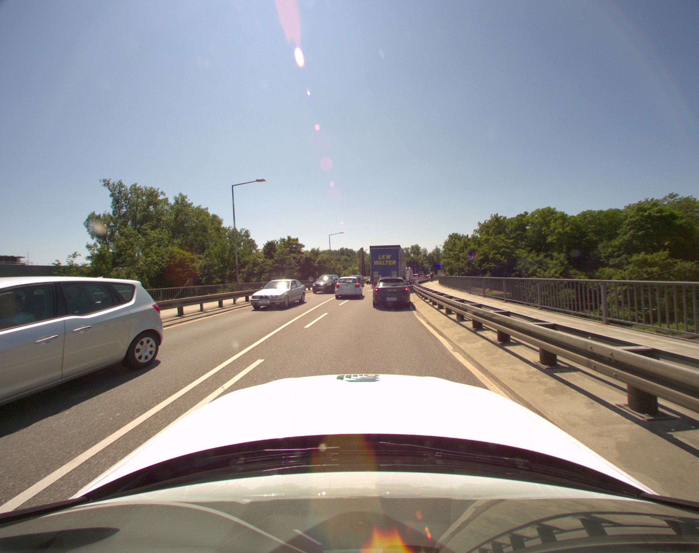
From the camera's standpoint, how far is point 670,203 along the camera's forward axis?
6022 centimetres

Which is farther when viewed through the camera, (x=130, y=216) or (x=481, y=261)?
(x=130, y=216)

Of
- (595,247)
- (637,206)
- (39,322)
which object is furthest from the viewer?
(595,247)

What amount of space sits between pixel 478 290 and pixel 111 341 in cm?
1434

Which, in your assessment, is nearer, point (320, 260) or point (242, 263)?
point (320, 260)

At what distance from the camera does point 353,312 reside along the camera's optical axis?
10684mm

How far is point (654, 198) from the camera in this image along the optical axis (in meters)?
62.3

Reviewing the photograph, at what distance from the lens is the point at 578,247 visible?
65.7 metres

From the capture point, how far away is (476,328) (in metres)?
6.45

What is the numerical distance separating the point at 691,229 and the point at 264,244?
8398cm

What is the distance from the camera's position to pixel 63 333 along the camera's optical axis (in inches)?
131

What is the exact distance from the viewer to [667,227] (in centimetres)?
5115

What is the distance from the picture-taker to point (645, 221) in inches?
2047

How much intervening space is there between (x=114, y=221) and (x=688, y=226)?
4806 inches

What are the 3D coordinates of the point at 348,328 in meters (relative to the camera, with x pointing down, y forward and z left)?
(1.52, 7.50, 0.17)

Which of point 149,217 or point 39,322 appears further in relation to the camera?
point 149,217

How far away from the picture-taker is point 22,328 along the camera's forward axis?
294 cm

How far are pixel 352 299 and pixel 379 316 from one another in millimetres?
6456

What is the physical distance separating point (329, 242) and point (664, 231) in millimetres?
65067

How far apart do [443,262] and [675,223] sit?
154 ft

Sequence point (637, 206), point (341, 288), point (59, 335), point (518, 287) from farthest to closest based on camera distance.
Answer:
1. point (637, 206)
2. point (341, 288)
3. point (518, 287)
4. point (59, 335)

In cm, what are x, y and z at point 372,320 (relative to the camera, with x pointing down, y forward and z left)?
(150, 869, -59)

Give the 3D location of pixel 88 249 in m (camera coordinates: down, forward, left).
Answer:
(-3.45, 36.64, 37.28)
